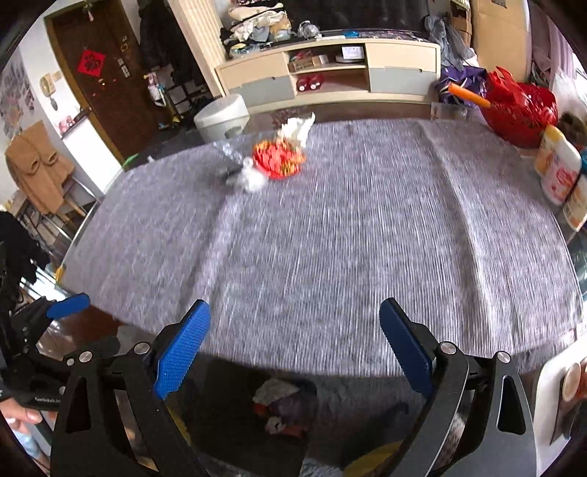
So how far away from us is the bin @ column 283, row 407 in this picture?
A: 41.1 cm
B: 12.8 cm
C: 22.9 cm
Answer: A
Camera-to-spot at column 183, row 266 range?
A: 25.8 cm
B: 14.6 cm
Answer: A
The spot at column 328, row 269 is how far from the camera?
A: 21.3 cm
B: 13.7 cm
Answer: A
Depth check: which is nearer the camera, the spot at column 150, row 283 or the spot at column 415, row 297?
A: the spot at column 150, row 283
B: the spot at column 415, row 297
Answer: B
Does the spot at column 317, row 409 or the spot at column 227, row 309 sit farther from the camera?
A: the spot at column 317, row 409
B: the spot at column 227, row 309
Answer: A
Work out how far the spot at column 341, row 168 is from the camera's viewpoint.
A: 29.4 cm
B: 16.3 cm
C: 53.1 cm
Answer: A
